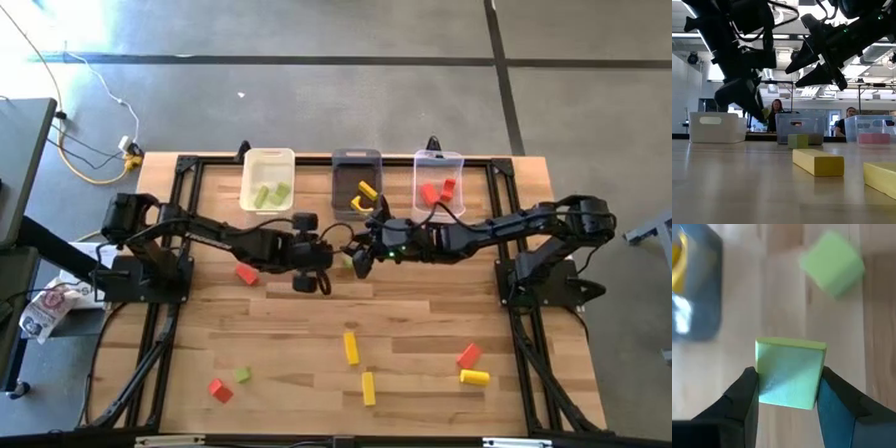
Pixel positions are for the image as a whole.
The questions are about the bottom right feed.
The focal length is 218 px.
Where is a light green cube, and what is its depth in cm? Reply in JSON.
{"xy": [790, 373], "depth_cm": 9.3}
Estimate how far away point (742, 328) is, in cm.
21.3
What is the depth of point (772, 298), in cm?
19.9
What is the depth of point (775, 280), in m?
0.199
